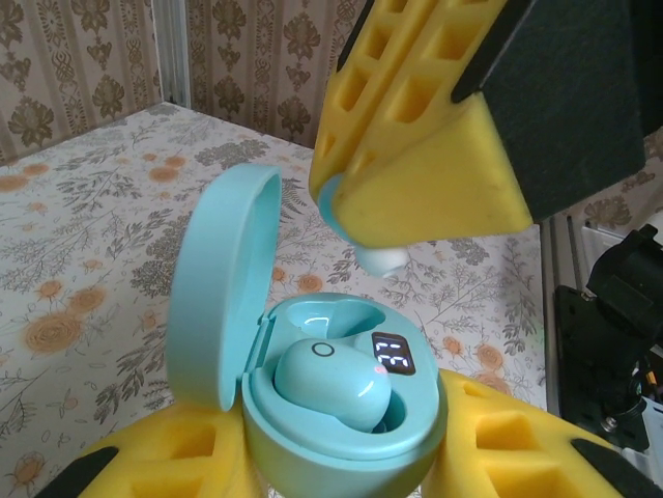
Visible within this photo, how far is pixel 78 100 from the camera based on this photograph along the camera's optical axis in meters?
0.639

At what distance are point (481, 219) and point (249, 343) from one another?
53 mm

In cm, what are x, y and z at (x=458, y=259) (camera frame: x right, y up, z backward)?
(16.1, -1.3, -52.8)

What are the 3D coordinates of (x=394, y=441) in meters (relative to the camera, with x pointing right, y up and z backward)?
(0.009, -0.030, -0.063)

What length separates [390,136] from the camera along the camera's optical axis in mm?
78

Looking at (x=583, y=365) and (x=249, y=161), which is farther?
(x=249, y=161)

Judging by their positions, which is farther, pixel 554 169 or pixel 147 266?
pixel 147 266

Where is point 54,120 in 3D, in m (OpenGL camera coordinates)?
(-0.432, 0.198, -0.614)

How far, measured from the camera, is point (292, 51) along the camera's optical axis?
0.691 metres

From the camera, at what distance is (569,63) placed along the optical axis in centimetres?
6.4

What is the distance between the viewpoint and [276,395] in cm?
6.8

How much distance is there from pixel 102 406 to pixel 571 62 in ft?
1.188

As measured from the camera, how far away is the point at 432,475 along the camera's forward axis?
68mm

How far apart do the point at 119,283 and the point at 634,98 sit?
43.5 centimetres

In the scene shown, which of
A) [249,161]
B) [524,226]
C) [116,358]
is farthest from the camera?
[249,161]

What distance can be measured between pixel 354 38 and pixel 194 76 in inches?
31.51

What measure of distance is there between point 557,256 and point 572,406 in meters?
0.261

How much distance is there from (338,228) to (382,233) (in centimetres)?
1.1

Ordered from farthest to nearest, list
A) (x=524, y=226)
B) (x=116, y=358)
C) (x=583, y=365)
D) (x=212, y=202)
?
1. (x=583, y=365)
2. (x=116, y=358)
3. (x=524, y=226)
4. (x=212, y=202)

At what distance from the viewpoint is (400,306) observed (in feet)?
1.462

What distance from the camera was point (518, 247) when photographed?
57.2 cm

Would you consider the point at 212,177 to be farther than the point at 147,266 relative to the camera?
Yes

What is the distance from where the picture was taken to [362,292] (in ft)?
1.489
